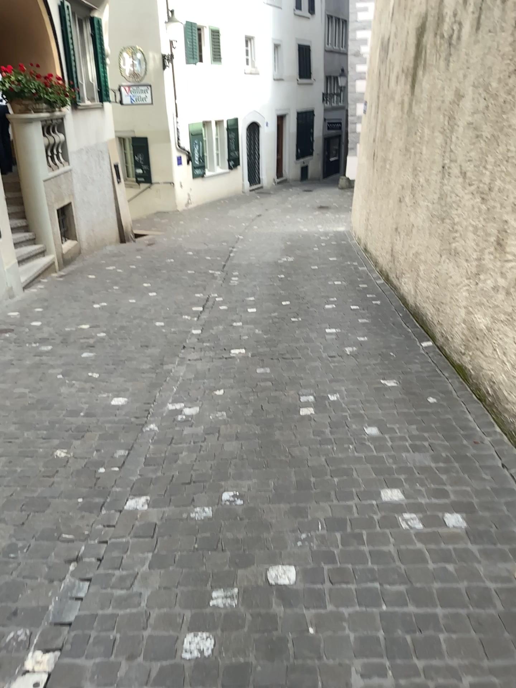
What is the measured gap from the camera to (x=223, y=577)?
6.91ft

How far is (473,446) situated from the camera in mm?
3041

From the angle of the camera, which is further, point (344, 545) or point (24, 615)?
point (344, 545)

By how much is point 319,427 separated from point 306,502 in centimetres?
82

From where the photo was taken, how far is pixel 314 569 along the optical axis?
2121mm

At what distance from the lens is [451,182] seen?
421cm

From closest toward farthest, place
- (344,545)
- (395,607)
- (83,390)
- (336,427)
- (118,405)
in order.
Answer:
1. (395,607)
2. (344,545)
3. (336,427)
4. (118,405)
5. (83,390)

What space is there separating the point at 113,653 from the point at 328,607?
0.71 m

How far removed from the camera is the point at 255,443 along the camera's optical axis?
3174 mm

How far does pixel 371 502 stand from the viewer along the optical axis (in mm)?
2541

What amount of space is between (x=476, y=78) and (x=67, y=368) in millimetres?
3570

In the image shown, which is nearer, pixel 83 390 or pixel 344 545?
pixel 344 545

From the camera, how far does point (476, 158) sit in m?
3.70

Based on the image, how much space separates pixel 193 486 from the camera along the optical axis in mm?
2758

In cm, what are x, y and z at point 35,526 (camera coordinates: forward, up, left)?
(246, -82, 96)

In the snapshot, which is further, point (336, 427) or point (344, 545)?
point (336, 427)

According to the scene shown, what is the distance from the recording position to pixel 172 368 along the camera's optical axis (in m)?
4.44

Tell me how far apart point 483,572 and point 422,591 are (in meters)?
0.26

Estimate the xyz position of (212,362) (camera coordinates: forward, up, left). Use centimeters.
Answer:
(452, -21, 35)

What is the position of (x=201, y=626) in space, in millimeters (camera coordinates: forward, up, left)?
(1883, -955, 182)

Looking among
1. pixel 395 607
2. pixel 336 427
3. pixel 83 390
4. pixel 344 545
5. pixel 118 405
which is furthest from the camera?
pixel 83 390

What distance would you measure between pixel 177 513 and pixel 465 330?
7.74 feet

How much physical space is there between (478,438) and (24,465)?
7.99ft
